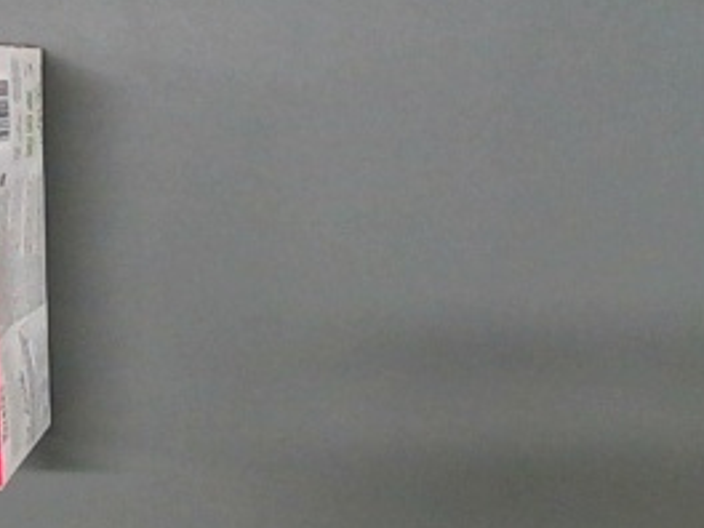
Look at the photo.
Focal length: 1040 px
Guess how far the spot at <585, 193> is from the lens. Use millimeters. about 551 mm
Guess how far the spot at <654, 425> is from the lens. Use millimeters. about 580 mm
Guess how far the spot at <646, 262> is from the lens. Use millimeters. about 561 mm
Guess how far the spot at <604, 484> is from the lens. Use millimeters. about 586 mm
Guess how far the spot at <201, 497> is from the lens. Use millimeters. about 571 mm
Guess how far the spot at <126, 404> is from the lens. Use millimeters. about 558 mm
